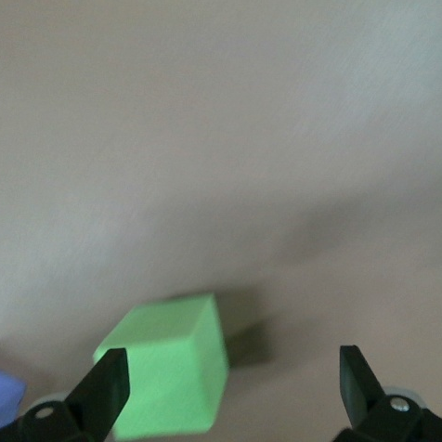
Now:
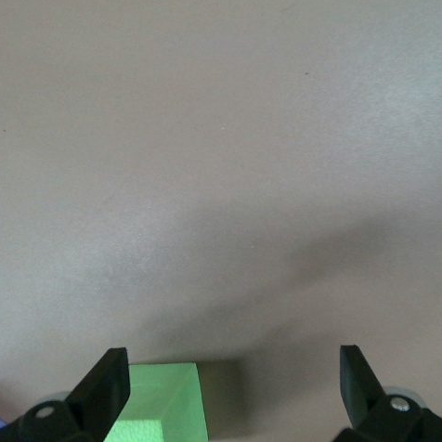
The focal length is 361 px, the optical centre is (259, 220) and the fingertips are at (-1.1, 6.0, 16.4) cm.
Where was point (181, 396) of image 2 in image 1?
[203, 325]
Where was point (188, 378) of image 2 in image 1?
[206, 312]
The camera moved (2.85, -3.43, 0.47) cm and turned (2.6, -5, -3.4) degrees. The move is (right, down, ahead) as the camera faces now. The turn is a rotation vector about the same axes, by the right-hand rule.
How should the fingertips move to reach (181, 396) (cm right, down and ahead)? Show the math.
In image 1: (203, 325)
Lens distortion: small
Corrected for the turn = (203, 325) rotated by (-2.6, 5, 3.4) degrees = (228, 339)
Shift in y = 339 − 396 = -57 px
Pixels from centre = 339 − 220 = 119 px
Depth = (focal length × move down − pixels from centre × move ahead) ÷ shift = (361 × (-3.43) − 119 × 0.47) ÷ (-57) = (-1238.23 − 55.93) ÷ (-57) = -1294.16 ÷ (-57) = 22.7 cm
Right of the camera ≈ -5.0 cm
Down from the camera ≈ 11.3 cm
Offset = (right, down, depth) − fingertips = (-5.0, 11.3, 22.7) − (-1.1, 6.0, 16.4) = (-3.9, 5.3, 6.3) cm
If I closed now, would that point be between the fingertips? no
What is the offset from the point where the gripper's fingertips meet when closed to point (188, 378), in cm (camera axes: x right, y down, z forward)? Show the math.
In image 1: (206, 312)
Lens distortion: small
Corrected for the turn = (206, 312) rotated by (-2.6, 5, 3.4) degrees = (232, 326)
Shift in y = 326 − 378 = -52 px
Pixels from centre = 326 − 220 = 106 px
Depth = (focal length × move down − pixels from centre × move ahead) ÷ shift = (361 × (-3.43) − 106 × 0.47) ÷ (-52) = (-1238.23 − 49.82) ÷ (-52) = -1288.05 ÷ (-52) = 24.8 cm
Right of the camera = (x − centre x) × depth ÷ focal length = (188 − 259) × 24.8 ÷ 361 = -4.9 cm
Down from the camera = (y − centre y) × depth ÷ focal length = (378 − 220) × 24.8 ÷ 361 = 10.9 cm
Offset = (right, down, depth) − fingertips = (-4.9, 10.9, 24.8) − (-1.1, 6.0, 16.4) = (-3.8, 4.9, 8.4) cm
If I closed now, would that point be between the fingertips? no
